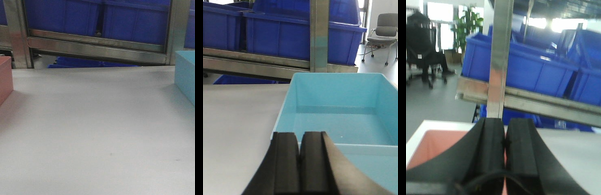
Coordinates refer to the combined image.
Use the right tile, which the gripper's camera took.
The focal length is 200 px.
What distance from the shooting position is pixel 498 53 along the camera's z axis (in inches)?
28.54

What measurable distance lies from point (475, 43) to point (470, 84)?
160mm

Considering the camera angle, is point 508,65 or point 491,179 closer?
point 491,179

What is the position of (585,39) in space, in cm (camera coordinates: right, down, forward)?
(46.1, -32.5, 112.4)

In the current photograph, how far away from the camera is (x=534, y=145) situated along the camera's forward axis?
91mm

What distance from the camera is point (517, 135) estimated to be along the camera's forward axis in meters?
0.10

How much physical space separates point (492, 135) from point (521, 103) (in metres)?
0.75

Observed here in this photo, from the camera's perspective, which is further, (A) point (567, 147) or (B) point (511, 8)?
(A) point (567, 147)

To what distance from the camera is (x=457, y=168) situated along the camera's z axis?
2.66 inches

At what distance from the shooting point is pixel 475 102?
0.84 metres

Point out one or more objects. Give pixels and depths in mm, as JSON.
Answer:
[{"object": "salmon-pink tub", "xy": [434, 146], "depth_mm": 512}]

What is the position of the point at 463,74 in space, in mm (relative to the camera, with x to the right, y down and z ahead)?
(-163, -94, 815)

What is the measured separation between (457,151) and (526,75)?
2.433 ft

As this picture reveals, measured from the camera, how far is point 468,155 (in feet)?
0.25

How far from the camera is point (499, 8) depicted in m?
0.69

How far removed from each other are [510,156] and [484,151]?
11mm

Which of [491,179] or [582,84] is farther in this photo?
[582,84]

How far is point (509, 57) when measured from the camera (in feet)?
2.54
